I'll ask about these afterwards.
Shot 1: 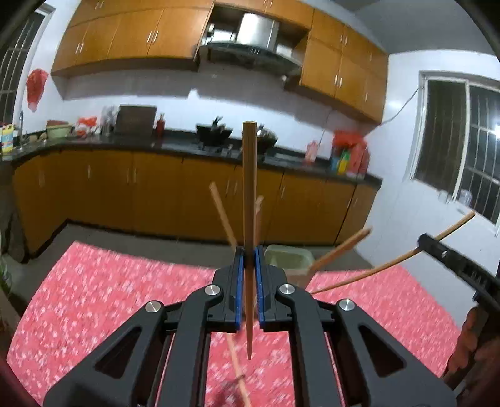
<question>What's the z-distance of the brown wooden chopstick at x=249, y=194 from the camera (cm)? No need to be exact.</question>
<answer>10 centimetres</answer>
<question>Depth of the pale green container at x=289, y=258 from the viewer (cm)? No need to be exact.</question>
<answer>36 centimetres</answer>
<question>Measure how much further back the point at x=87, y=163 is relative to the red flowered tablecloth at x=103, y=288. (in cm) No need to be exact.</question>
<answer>78 centimetres</answer>
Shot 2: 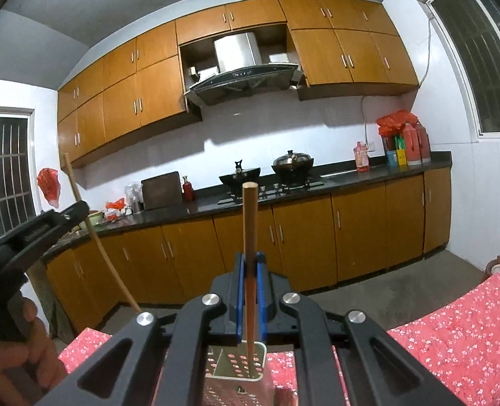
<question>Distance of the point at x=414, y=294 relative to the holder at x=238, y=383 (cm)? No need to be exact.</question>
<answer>147 centimetres</answer>
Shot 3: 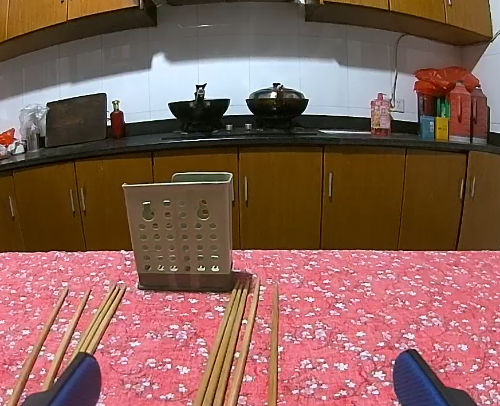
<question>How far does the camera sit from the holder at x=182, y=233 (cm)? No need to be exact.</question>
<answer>43 centimetres</answer>
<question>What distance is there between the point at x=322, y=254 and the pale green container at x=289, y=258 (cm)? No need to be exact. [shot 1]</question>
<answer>164 centimetres</answer>
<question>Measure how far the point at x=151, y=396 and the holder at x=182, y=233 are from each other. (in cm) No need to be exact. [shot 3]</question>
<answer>22 centimetres</answer>
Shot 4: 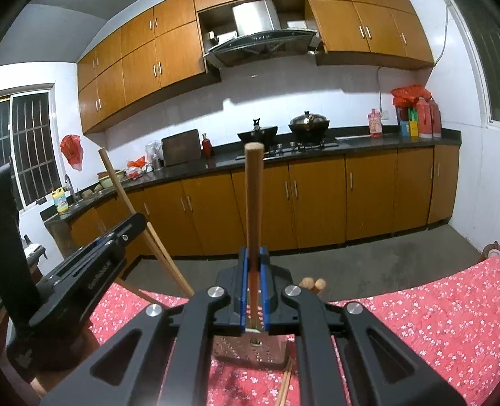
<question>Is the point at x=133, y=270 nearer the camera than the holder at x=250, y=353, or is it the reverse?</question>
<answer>the holder at x=250, y=353</answer>
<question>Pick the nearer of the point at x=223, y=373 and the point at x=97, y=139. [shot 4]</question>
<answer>the point at x=223, y=373</answer>
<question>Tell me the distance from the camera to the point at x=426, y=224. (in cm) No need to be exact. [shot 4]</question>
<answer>124 centimetres</answer>
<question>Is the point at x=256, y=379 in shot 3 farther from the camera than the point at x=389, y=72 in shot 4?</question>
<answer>no</answer>
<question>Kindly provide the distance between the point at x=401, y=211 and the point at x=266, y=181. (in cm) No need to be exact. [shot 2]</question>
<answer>113 centimetres</answer>
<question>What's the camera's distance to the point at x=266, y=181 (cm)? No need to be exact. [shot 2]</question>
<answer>182 centimetres</answer>
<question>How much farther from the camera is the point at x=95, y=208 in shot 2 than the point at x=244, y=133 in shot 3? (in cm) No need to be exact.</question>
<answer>38 centimetres</answer>
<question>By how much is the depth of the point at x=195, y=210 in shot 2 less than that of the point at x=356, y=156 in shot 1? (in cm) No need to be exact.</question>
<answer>39 centimetres</answer>
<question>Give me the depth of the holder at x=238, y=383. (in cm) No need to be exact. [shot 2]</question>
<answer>17 centimetres</answer>
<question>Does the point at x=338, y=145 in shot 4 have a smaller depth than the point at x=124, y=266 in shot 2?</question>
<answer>yes</answer>
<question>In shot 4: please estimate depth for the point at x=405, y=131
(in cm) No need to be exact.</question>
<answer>132 centimetres</answer>
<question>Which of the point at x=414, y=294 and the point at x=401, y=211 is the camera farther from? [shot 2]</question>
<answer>the point at x=401, y=211</answer>
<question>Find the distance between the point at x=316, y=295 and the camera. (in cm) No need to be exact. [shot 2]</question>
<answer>139 centimetres</answer>
